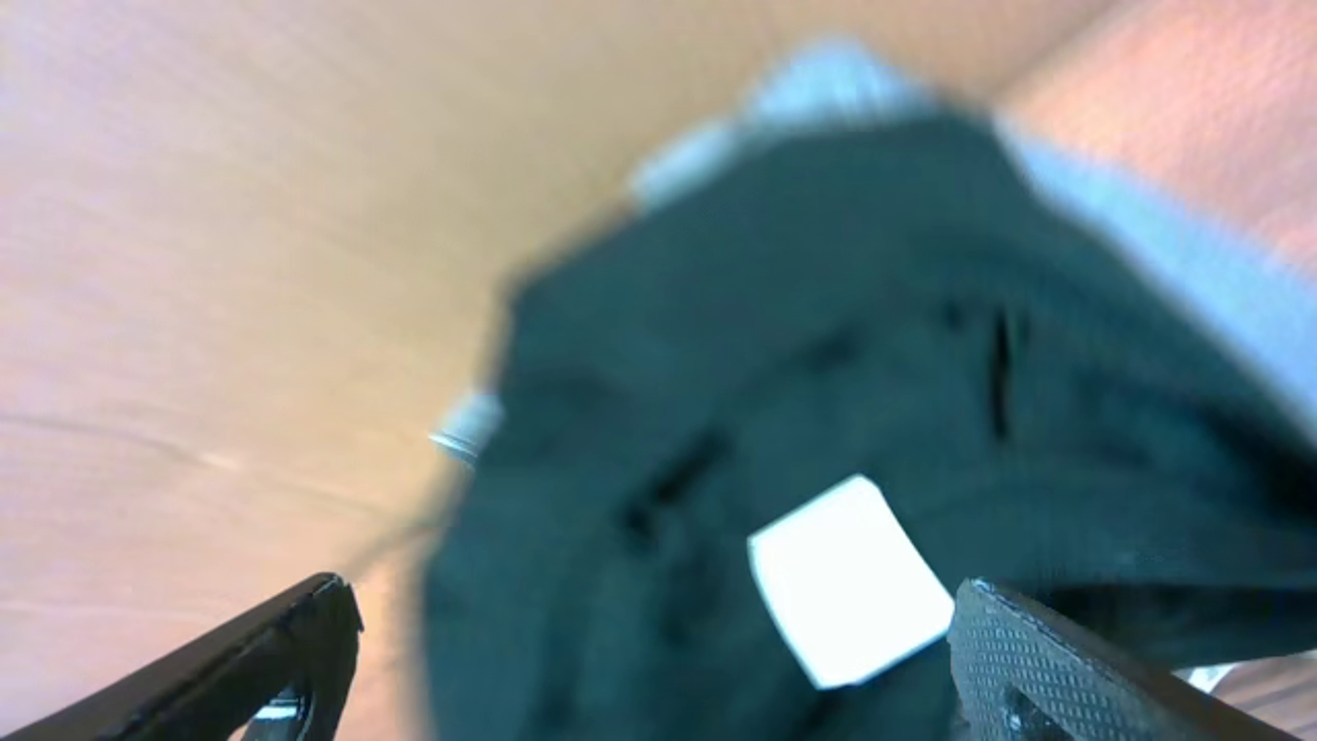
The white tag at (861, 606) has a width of 4.2 cm.
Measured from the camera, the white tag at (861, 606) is 17.4 cm away.
